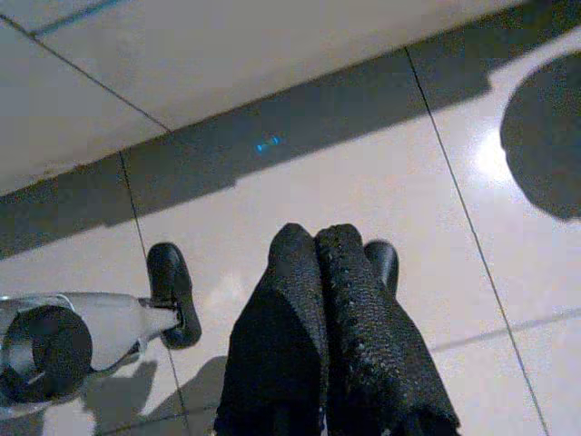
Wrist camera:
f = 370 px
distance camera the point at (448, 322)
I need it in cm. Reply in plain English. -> Along the camera's viewing axis, the point at (448, 322) is 59.7cm out.
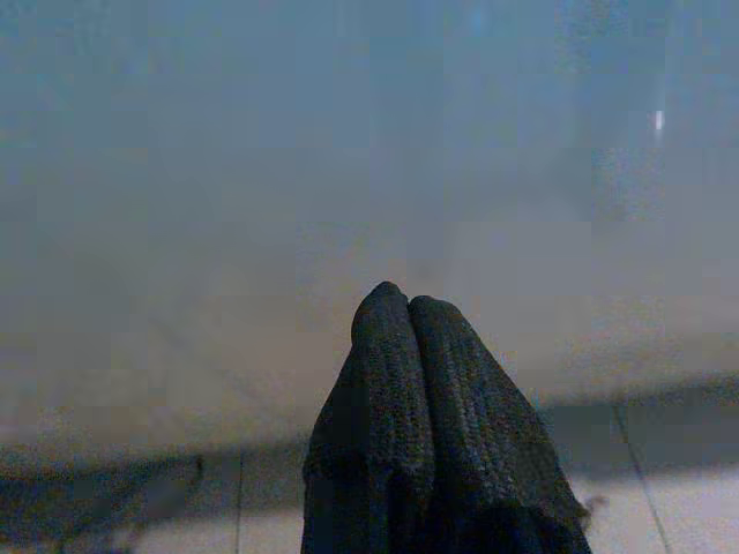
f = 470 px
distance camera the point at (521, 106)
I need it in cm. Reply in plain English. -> Along the camera's viewing axis, the point at (521, 106) is 20.7cm out.
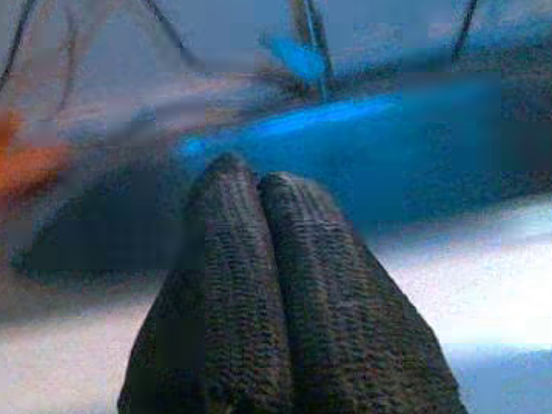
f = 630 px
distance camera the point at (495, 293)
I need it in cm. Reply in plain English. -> Along the camera's viewing axis, the point at (495, 293) is 21.2cm out.
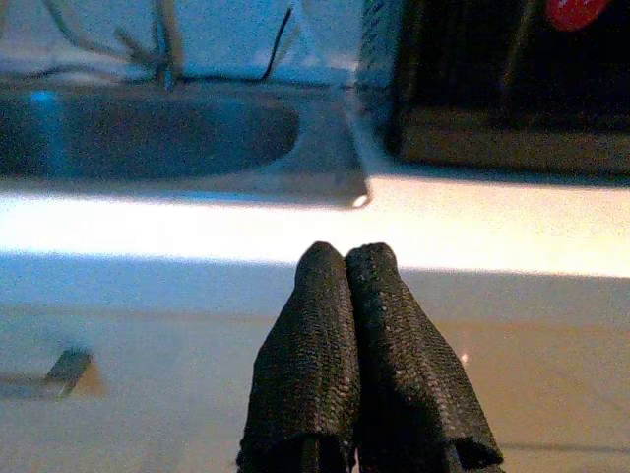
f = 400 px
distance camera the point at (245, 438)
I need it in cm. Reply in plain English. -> Along the camera's viewing axis, the point at (245, 438) is 5.9cm out.
